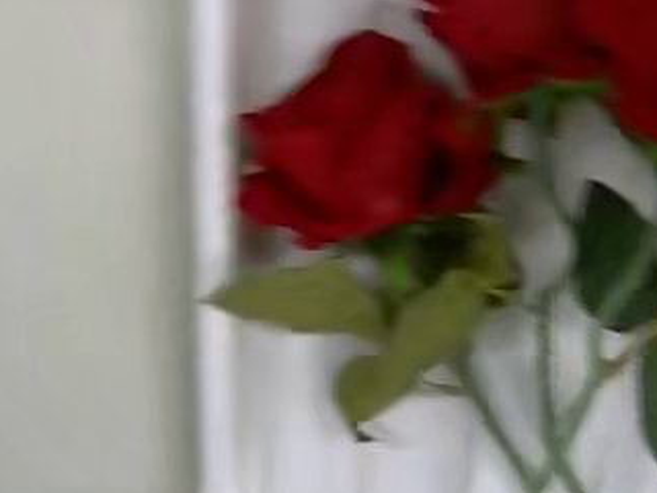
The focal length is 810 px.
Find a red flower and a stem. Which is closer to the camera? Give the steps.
Red flower: pixel (370, 138), depth: about 28.9 cm
Stem: pixel (467, 376), depth: about 36.8 cm
Comparison: 28.9 < 36.8
Answer: red flower
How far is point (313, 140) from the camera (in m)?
0.290
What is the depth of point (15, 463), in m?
0.397
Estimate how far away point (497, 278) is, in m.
0.326
